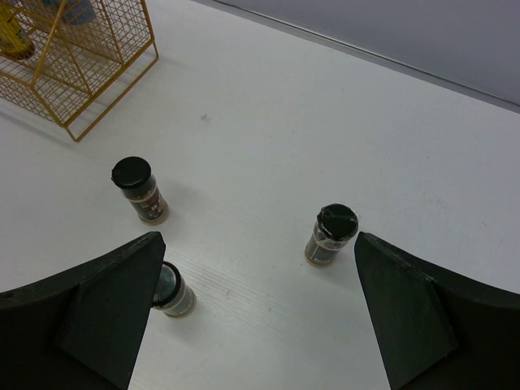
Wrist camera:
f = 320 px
Quick one: is the black lid at (x=132, y=171) under 60 mm wide? Yes or no? Answer: Yes
Please tell me the depth of the basket as seen from the camera. Report lengths in mm. Reply in plain English. Answer: It's about 555 mm away.
